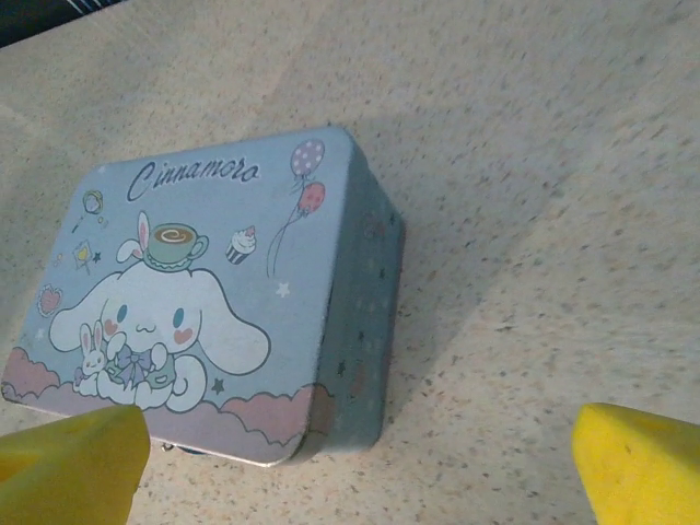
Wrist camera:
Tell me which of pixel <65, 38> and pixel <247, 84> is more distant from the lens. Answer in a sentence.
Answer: Comparing pixel <247, 84> and pixel <65, 38>, the more distant object is pixel <65, 38>.
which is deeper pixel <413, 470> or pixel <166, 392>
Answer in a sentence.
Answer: Seen from the camera, of pixel <413, 470> and pixel <166, 392> the further one is pixel <413, 470>.
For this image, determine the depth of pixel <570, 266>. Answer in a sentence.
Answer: The picture puts pixel <570, 266> at a depth of 19.0 centimeters.
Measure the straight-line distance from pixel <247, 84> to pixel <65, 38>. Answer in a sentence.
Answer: The actual distance between pixel <247, 84> and pixel <65, 38> is close to 35.3 centimeters.
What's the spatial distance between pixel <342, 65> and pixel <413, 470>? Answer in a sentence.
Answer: The segment joining pixel <342, 65> and pixel <413, 470> has a length of 25.7 centimeters.
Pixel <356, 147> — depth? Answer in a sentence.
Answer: Looking through the camera, pixel <356, 147> is about 17.0 centimeters away.
